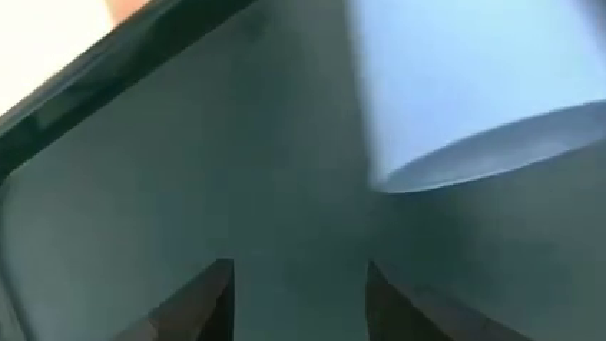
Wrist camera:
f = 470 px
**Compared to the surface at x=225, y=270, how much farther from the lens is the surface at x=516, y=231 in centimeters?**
10.4 cm behind.

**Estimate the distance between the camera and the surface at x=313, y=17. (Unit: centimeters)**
Around 22.8 cm.

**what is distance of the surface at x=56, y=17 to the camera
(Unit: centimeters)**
Roughly 27.4 cm from the viewpoint.

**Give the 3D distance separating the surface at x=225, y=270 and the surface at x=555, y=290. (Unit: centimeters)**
It's about 15.5 cm.

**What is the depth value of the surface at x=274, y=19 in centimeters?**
That's 23.3 cm.

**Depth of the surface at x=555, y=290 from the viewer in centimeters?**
It's about 19.3 cm away.

